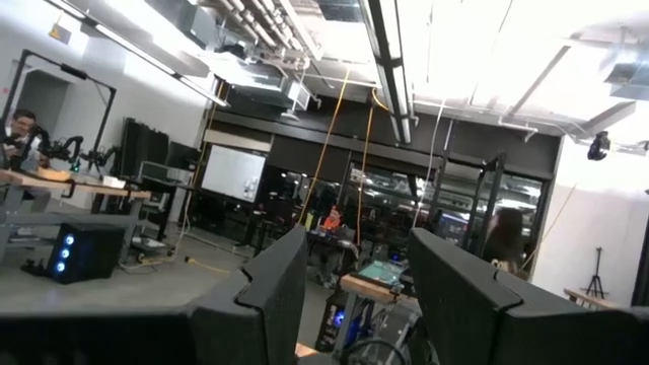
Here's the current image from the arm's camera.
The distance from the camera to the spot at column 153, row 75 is 4.66m.
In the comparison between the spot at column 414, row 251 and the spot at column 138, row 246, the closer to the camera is the spot at column 414, row 251.
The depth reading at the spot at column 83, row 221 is 2.82m.
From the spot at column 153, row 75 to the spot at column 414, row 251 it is 5.45m.
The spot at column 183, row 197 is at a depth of 5.17m.
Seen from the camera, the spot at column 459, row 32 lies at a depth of 2.93m.
